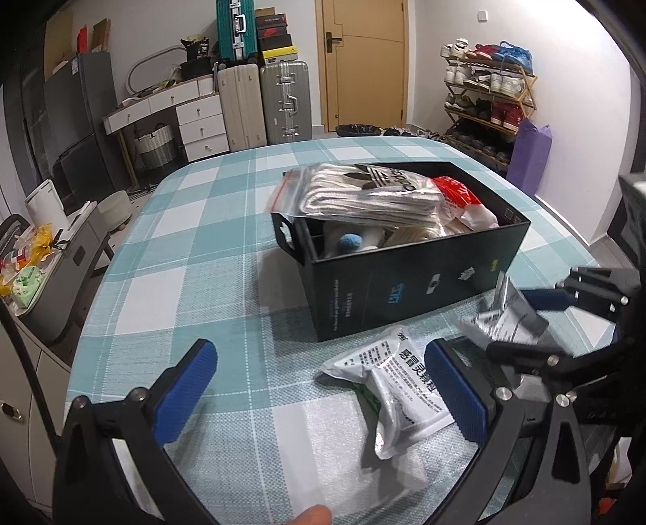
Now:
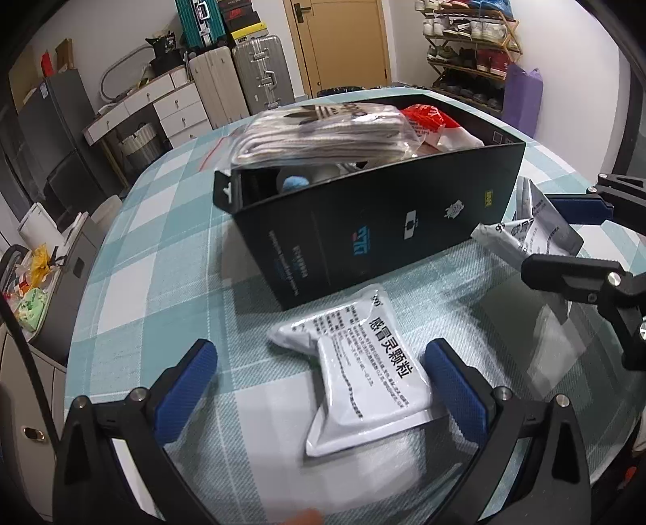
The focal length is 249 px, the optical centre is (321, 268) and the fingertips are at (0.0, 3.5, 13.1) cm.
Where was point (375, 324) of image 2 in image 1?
[404, 354]
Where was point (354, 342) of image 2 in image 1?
[390, 370]
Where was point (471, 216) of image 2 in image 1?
[478, 278]
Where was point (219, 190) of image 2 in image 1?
[279, 230]
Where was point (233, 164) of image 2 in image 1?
[301, 211]
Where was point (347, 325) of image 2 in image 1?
[382, 357]
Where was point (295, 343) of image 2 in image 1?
[349, 374]
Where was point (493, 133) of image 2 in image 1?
[506, 209]
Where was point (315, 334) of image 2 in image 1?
[365, 366]
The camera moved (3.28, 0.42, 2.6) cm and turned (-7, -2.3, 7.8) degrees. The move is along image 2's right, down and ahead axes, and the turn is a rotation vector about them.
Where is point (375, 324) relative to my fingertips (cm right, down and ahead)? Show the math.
Same point in image 1: (404, 354)
Lens distortion: too large to triangulate
Depth ≈ 12.3 cm
Right of the camera = (x - centre x) × depth / focal length = (375 - 321) × 12.3 / 249 = 2.7 cm
Down from the camera = (y - centre y) × depth / focal length = (324 - 268) × 12.3 / 249 = 2.8 cm
Offset = (right, down, depth) - fingertips = (2.7, 2.8, 12.3) - (0.0, 3.5, 13.1) = (2.7, -0.7, -0.8) cm
Is that point where the fingertips would close? maybe
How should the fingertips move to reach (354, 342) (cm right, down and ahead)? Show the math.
Same point in image 1: (390, 370)
Lens distortion: too large to triangulate
Depth ≈ 11.8 cm
Right of the camera = (x - centre x) × depth / focal length = (354 - 321) × 11.8 / 249 = 1.6 cm
Down from the camera = (y - centre y) × depth / focal length = (342 - 268) × 11.8 / 249 = 3.5 cm
Offset = (right, down, depth) - fingertips = (1.6, 3.5, 11.8) - (0.0, 3.5, 13.1) = (1.6, 0.0, -1.3) cm
Is that point where the fingertips would close? yes
